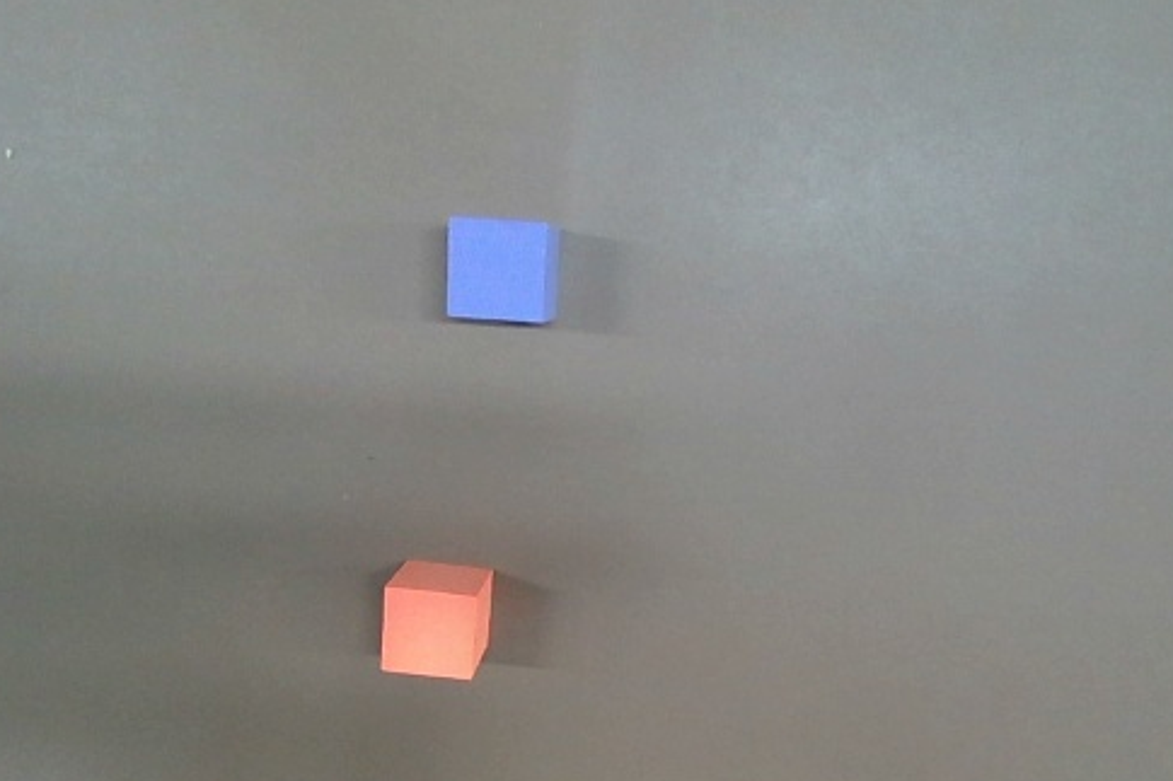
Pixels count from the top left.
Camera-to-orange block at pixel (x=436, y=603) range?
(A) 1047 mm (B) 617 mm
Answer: (B) 617 mm
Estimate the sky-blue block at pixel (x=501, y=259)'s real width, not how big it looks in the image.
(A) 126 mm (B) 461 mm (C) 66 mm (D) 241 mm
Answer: (C) 66 mm
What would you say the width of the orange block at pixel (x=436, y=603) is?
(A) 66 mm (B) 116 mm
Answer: (A) 66 mm
